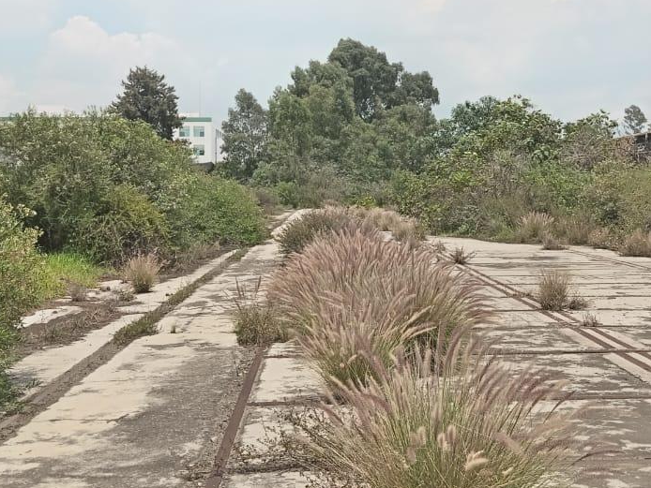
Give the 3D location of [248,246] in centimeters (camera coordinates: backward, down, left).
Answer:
(-2299, 5, 214)

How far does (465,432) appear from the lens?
3.25 meters

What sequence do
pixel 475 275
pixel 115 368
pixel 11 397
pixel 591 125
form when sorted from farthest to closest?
pixel 591 125 → pixel 475 275 → pixel 115 368 → pixel 11 397

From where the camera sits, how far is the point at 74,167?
1539cm

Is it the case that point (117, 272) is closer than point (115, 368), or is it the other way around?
point (115, 368)

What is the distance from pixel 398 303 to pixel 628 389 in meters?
1.82

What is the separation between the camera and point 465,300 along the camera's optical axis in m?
7.40

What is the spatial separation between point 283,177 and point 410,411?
53.0 meters

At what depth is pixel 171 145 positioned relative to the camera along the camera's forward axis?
19630 mm

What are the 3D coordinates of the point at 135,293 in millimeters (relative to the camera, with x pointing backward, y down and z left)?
(-12600, 732, 2853)

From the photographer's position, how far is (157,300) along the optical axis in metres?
11.9

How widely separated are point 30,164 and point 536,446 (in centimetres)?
1390

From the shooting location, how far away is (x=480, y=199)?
28.4 m

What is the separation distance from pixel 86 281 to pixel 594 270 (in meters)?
9.02

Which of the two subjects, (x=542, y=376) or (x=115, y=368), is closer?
(x=542, y=376)

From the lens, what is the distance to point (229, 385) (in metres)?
6.42

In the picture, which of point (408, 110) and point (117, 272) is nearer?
point (117, 272)

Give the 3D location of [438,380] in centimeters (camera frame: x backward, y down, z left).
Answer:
(-360, 60, -50)

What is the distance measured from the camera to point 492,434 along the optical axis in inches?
127

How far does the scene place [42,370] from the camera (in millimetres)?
7177

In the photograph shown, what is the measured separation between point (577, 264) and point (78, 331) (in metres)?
10.6

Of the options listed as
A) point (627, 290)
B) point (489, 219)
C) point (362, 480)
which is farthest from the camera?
point (489, 219)

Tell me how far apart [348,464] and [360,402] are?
0.84 ft
